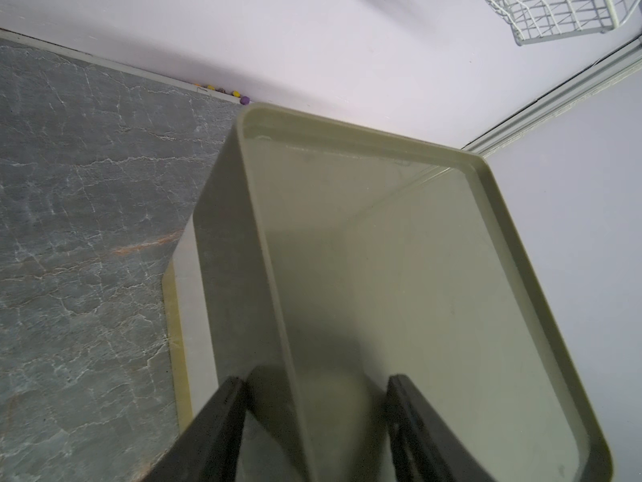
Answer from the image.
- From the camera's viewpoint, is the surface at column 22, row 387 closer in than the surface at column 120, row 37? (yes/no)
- yes
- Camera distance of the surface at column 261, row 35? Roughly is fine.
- Approximately 321 millimeters.
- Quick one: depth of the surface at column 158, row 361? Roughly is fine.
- Around 228 millimeters.
